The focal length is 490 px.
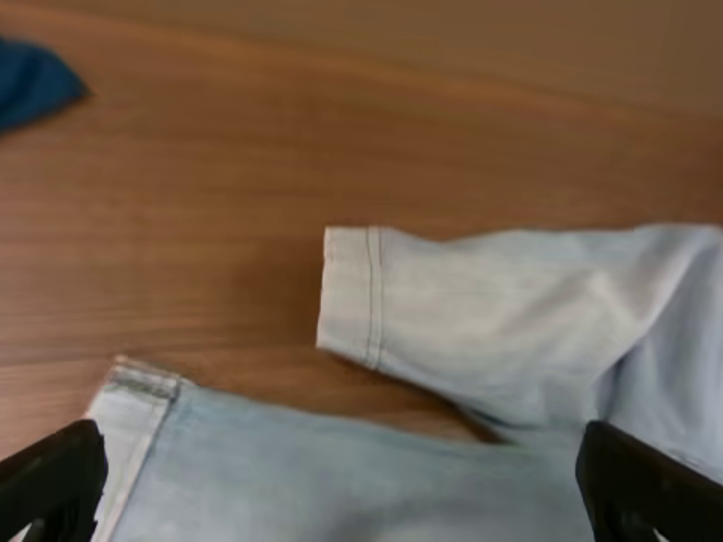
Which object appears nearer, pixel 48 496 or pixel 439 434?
pixel 48 496

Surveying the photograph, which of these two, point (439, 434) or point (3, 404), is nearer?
point (3, 404)

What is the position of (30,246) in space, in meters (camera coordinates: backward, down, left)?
(-0.259, -0.014, 0.180)

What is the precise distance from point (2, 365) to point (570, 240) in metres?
0.352

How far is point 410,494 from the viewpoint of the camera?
27.3 cm

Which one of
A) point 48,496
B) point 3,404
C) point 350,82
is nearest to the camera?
point 48,496

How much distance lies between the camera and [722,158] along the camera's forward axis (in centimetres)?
49.4

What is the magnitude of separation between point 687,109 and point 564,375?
35.8cm

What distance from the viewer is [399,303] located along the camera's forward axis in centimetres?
26.9

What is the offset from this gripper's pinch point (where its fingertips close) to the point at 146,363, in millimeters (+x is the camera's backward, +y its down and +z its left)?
(-160, 15, 110)

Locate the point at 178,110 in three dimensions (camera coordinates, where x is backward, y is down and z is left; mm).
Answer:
(-320, -106, 122)

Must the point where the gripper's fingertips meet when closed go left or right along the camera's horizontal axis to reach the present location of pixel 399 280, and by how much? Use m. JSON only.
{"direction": "right", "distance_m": 0.025}

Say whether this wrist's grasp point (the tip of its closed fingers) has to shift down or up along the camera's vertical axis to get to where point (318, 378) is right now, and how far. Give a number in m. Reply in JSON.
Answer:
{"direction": "down", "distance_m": 0.028}

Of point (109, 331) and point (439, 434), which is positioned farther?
point (439, 434)

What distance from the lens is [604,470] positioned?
8.7 centimetres

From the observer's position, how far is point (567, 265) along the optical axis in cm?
33.0

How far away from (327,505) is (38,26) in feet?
1.140

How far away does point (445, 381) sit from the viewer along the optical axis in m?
0.280

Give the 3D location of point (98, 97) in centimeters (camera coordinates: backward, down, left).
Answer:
(-30.5, -11.1, 16.8)

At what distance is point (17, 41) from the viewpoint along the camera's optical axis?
0.284 metres

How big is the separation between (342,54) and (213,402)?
0.277 meters

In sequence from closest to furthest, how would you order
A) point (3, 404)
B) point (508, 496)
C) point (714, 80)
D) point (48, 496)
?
point (48, 496)
point (3, 404)
point (508, 496)
point (714, 80)

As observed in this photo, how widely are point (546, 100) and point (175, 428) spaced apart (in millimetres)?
401

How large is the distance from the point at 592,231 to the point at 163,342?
311mm

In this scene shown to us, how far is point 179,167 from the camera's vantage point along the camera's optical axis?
0.999 feet

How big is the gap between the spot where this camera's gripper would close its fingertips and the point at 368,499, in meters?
0.193

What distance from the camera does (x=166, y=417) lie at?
9.79 inches
